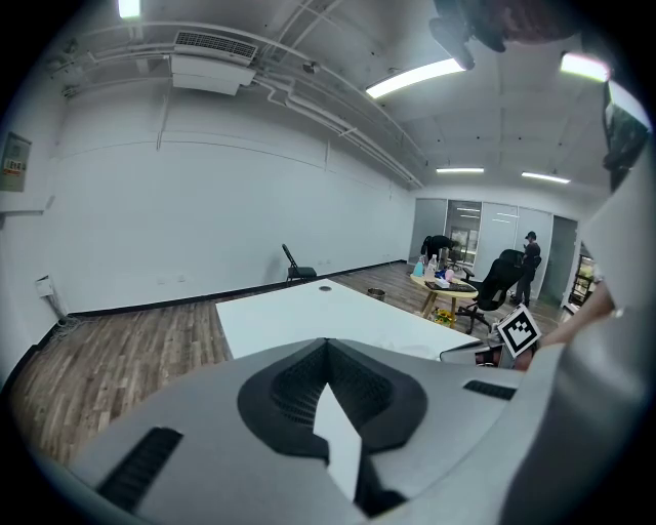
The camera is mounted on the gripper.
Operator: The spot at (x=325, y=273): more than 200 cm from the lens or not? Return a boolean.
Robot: true
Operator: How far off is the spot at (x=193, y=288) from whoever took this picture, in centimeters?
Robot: 177.9 cm
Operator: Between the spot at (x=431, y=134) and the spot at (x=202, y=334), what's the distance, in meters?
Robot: 5.957 m
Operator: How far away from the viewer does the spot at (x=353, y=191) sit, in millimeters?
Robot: 3329 mm
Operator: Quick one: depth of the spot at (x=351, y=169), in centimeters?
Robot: 317.0 cm
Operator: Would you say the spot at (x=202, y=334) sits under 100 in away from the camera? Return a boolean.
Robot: true
